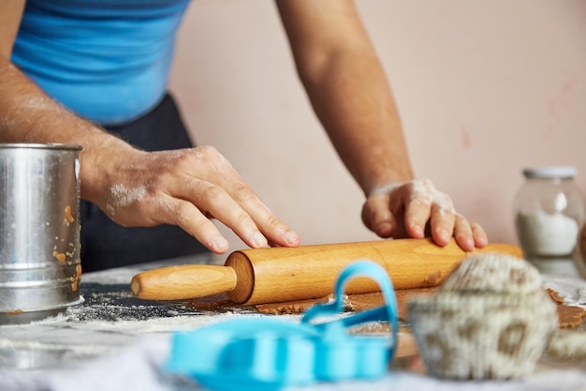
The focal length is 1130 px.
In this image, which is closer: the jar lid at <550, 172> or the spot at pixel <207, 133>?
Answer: The jar lid at <550, 172>.
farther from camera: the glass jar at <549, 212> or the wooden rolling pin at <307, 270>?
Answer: The glass jar.
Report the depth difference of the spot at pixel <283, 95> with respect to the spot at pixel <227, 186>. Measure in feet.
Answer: About 2.9 ft.
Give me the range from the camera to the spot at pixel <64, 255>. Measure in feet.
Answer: About 2.9 ft.
